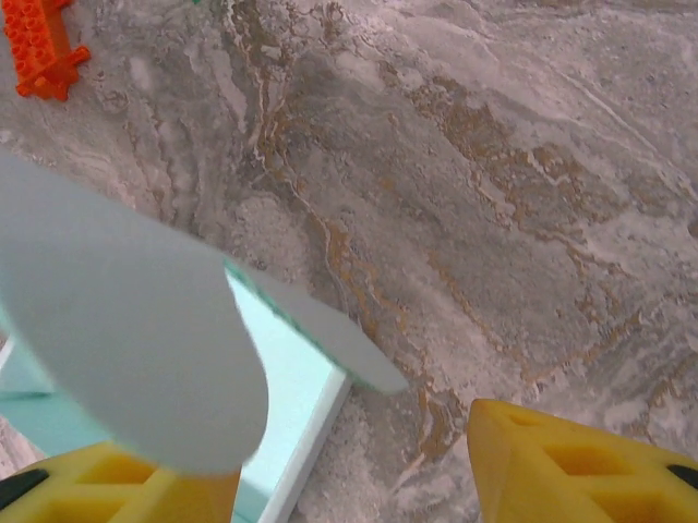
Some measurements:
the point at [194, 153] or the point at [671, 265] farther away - the point at [194, 153]
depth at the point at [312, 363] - 20.8 centimeters
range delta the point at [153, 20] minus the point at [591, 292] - 11.5 centimeters
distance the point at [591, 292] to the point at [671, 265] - 3.5 centimeters
